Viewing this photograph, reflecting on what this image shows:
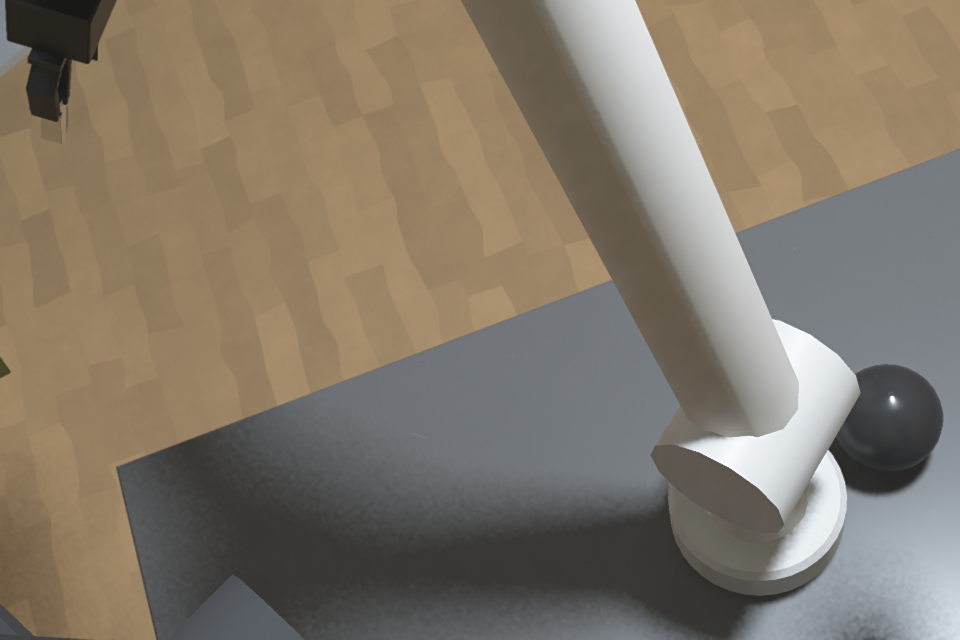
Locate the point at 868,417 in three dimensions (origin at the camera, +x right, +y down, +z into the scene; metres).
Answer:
(0.234, 0.059, 0.946)

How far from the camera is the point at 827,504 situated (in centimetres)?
95.1

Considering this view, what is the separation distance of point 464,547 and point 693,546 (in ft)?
0.50

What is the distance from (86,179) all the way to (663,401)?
1509 millimetres

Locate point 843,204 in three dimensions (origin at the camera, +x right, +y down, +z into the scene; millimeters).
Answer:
(253, -80, 1090)

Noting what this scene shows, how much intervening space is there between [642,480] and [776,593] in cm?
11.4

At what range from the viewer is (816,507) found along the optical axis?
951mm

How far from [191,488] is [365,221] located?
1.19m

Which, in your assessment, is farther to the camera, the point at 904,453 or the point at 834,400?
the point at 904,453

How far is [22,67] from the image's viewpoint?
97.37 inches

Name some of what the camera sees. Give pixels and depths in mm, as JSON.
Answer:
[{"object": "ball", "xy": [892, 419], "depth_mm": 941}]

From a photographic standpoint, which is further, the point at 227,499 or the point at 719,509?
the point at 227,499

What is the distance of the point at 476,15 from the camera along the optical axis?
0.62 meters

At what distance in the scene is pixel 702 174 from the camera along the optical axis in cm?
70.5

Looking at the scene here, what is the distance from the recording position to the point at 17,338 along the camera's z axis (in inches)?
87.69

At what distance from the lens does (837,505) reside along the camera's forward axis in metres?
0.95

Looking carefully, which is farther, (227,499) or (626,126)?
(227,499)

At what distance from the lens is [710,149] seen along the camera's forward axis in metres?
2.19
